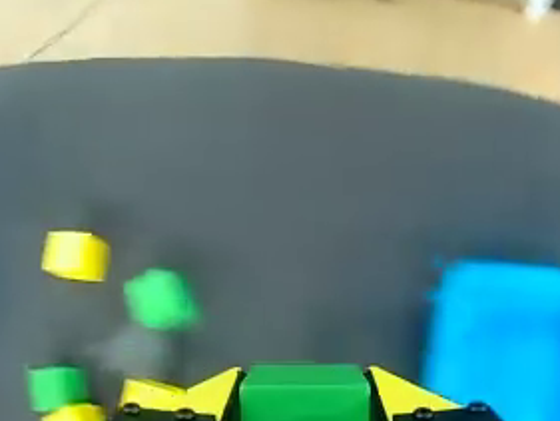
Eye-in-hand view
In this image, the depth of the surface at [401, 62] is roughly 121.2 centimetres.
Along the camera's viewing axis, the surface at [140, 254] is 30.4 centimetres out.
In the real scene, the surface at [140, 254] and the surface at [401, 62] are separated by 113.7 centimetres, point to point.
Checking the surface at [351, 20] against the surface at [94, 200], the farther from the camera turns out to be the surface at [351, 20].
